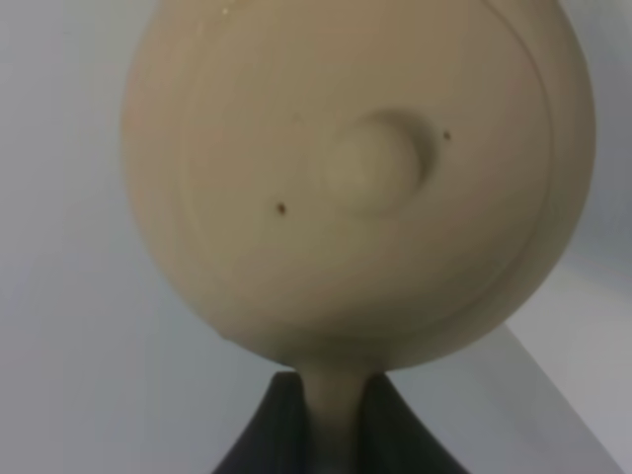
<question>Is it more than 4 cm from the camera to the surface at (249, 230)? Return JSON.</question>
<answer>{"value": true}</answer>
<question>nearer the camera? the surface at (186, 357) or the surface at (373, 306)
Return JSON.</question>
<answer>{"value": "surface at (373, 306)"}</answer>
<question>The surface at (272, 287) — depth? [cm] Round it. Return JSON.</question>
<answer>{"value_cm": 11}</answer>
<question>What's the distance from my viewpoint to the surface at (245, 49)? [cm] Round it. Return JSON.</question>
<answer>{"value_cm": 10}</answer>
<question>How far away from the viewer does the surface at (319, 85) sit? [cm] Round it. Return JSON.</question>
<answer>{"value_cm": 10}</answer>
